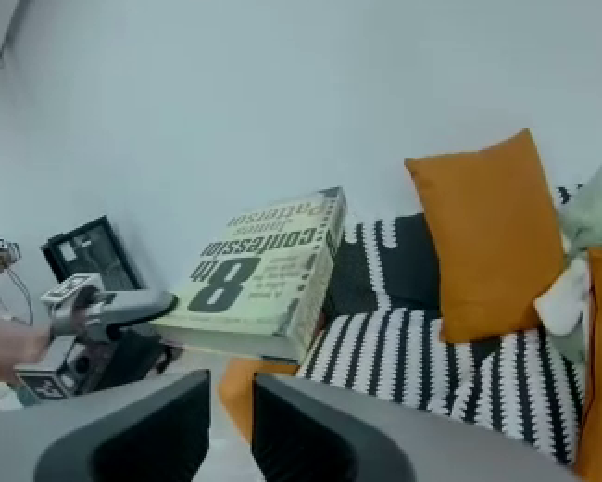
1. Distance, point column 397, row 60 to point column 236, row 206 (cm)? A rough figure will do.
77 centimetres
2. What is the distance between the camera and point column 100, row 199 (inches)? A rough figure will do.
56 inches
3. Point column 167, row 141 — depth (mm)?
1081 millimetres
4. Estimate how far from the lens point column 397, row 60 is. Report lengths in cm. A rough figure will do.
70 centimetres
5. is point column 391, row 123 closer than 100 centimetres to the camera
Yes
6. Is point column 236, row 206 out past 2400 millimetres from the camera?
No
